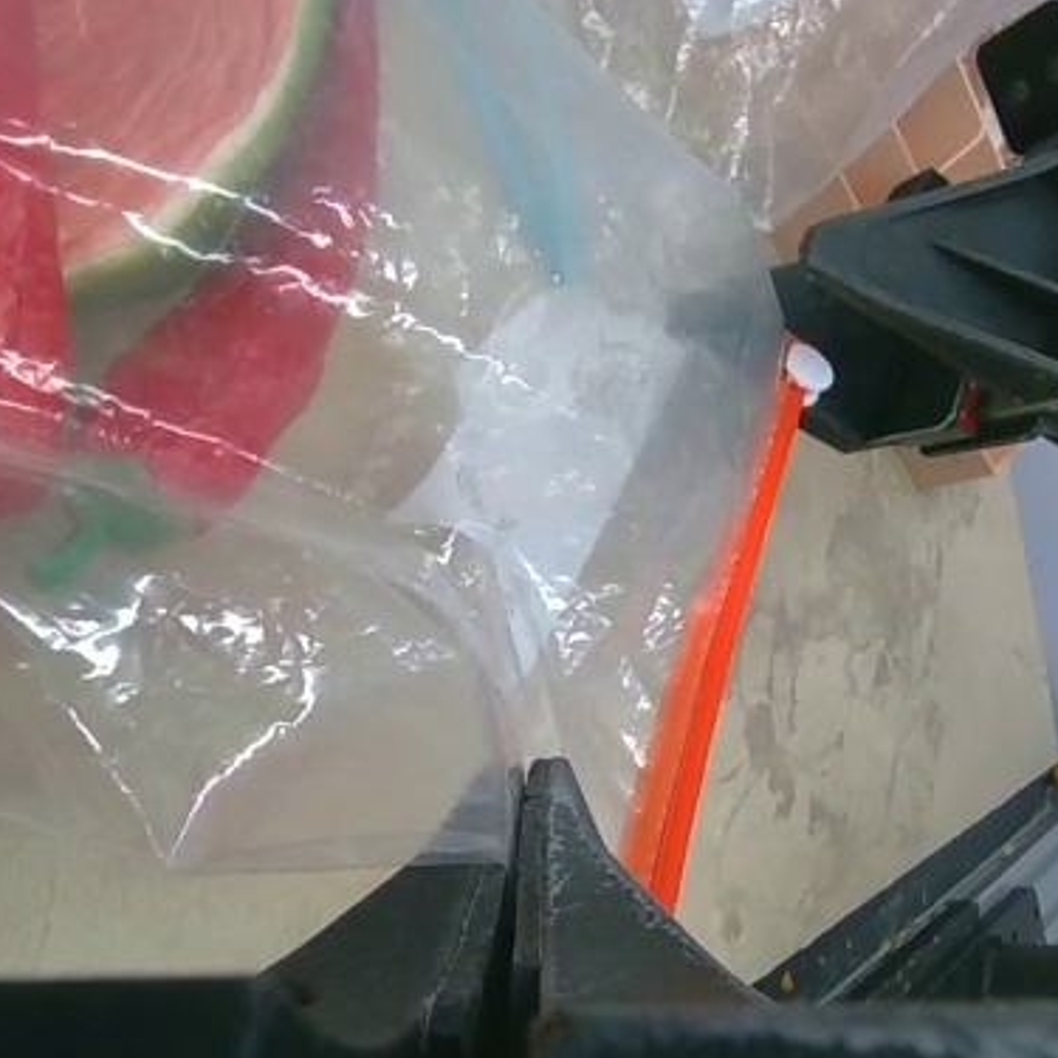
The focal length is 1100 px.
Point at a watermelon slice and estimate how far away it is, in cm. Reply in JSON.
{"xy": [181, 15], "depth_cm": 18.5}
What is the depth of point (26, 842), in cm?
20.5
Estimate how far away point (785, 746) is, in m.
0.443
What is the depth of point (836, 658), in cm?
49.4
